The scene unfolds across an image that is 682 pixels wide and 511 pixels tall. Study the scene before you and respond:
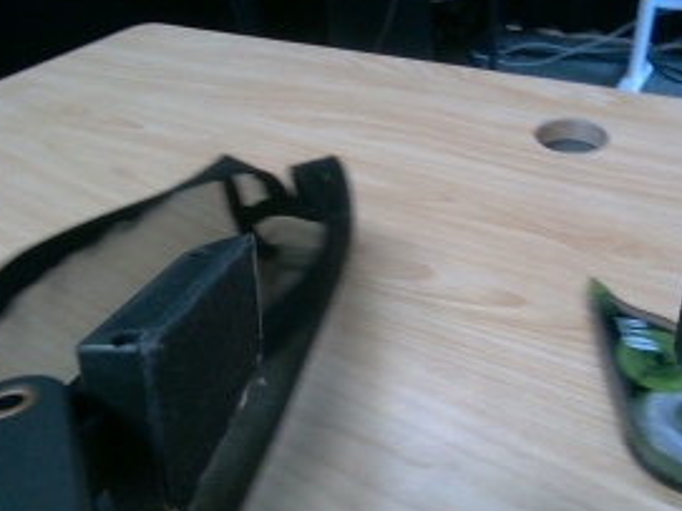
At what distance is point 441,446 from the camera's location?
8.18 inches

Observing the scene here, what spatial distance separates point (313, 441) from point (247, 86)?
0.371m

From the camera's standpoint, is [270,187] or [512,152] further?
[512,152]

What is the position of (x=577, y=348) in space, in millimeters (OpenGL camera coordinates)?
(104, -41, -230)

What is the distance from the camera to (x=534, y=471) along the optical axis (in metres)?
0.193

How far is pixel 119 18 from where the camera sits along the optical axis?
127.9cm

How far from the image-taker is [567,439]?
20.0cm

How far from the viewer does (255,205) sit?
290 millimetres

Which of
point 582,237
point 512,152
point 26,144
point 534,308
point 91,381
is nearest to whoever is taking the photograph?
point 91,381

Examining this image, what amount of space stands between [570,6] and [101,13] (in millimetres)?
1629

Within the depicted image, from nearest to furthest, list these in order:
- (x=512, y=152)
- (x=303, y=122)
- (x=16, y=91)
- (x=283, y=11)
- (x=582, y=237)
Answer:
(x=582, y=237), (x=512, y=152), (x=303, y=122), (x=16, y=91), (x=283, y=11)

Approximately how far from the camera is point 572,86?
41.5cm

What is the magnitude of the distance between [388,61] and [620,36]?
183.3cm

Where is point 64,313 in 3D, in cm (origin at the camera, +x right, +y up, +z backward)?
(-9.9, -2.1, -21.4)

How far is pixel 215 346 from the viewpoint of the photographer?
0.082 meters

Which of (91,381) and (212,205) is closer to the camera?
(91,381)

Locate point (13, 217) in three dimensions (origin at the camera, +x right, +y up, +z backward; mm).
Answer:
(-211, 25, -386)

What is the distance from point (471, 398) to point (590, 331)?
0.215ft

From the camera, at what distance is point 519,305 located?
25.4 centimetres

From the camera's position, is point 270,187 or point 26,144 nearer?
point 270,187

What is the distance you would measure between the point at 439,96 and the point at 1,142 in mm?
359

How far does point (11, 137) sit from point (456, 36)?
5.443 feet

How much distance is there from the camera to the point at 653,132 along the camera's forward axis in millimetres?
351
